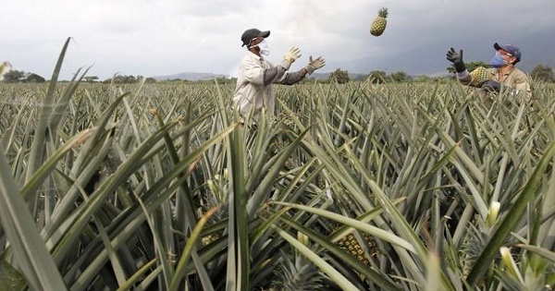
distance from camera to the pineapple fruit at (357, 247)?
250cm.
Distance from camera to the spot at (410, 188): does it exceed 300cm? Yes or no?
No.
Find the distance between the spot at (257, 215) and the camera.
225cm.
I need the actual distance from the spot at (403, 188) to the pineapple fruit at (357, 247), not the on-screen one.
26cm.
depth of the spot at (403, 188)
250cm.
